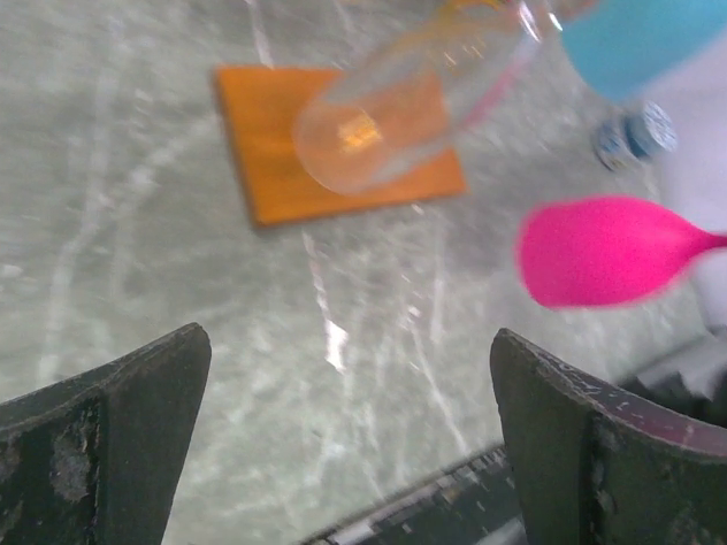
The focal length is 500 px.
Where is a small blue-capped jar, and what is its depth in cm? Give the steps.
Location: (635, 136)
Edges: (624, 114), (642, 160)
Size in the image = √((642 - 624)² + (160 - 114)²) = 49 px
Actual size ≈ 6.1 cm
Distance from the camera = focal length × actual size / size in the image = 500 × 6.1 / 49 = 62.2 cm
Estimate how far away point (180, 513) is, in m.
0.300
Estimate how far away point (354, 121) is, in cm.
24.3
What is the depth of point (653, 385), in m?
0.585
